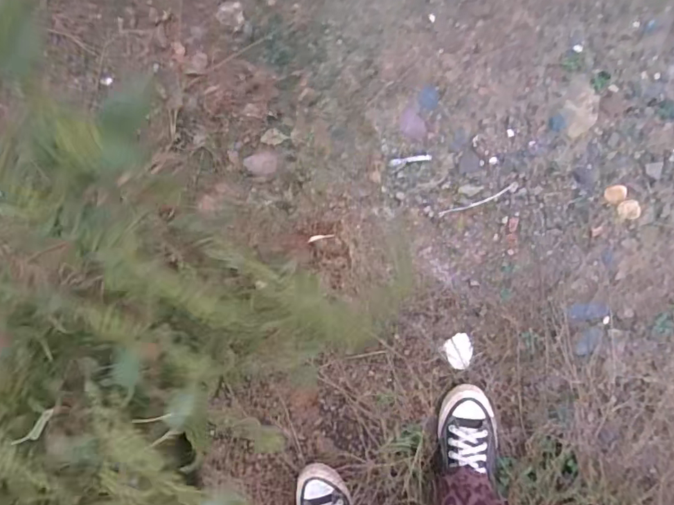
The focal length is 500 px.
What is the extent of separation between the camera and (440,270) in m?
0.841

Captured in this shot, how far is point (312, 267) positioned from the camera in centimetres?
82.4

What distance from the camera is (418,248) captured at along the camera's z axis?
84.1 cm

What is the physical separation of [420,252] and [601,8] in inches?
18.55

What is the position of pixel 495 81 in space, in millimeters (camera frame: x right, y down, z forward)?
(254, -274, 824)

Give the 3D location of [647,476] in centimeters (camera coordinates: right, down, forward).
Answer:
(46.0, 33.4, 76.2)

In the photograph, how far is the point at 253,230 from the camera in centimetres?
85.1

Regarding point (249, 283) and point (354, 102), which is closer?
point (249, 283)

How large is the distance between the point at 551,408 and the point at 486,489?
169mm

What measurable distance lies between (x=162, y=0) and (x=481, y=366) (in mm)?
804

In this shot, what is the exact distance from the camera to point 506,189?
2.689 feet

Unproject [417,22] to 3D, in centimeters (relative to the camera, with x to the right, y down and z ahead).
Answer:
(13.2, -38.1, 84.3)

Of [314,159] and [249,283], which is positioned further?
[314,159]

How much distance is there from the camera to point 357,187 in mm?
839

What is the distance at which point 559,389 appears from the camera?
31.80 inches

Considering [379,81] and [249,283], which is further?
[379,81]

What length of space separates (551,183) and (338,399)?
495 mm

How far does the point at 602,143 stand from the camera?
80.5cm

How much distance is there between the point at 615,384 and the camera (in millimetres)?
800

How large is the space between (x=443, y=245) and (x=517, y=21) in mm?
373

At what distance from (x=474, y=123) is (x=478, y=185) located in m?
0.099
